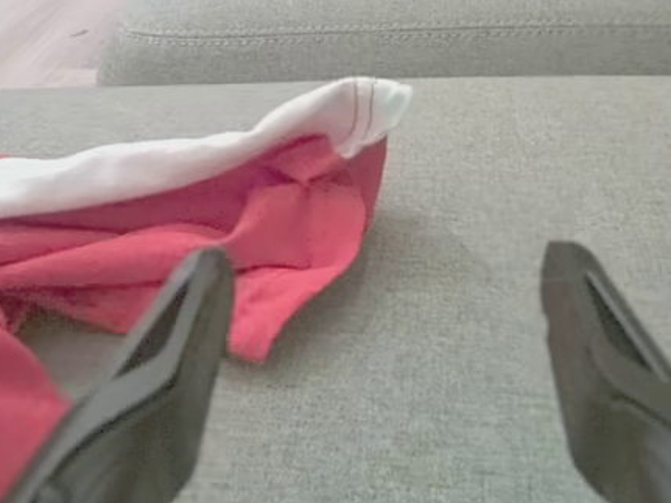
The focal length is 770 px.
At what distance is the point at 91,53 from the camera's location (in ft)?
4.309

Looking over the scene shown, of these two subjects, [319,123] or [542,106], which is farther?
[542,106]

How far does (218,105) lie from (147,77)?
8.18 inches

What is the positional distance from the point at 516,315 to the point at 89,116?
23.3 centimetres

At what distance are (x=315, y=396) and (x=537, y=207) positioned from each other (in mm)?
107

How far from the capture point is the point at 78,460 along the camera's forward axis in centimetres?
7.7

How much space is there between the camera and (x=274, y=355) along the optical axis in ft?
0.704

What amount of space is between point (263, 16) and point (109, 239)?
0.348 m

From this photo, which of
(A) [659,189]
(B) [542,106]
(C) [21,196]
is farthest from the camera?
(B) [542,106]

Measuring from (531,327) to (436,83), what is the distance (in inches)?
7.01

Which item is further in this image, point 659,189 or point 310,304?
point 659,189

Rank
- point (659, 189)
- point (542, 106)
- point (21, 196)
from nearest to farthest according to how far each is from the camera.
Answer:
point (21, 196) → point (659, 189) → point (542, 106)

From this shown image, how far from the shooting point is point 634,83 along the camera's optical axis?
35.3cm

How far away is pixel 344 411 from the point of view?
0.649 feet

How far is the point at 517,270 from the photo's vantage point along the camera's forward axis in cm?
23.3

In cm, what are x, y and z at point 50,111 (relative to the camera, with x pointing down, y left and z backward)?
(-6.8, 13.8, -37.5)

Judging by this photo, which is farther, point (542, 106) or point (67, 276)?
point (542, 106)

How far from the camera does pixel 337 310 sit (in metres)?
0.225

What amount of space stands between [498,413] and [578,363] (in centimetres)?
10.9

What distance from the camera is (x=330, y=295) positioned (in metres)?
0.231

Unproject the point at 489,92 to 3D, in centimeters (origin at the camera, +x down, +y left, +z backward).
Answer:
(-7.3, -7.1, -34.8)

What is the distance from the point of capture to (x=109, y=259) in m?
0.212

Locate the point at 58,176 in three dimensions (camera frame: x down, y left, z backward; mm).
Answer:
(-21, 76, -213)
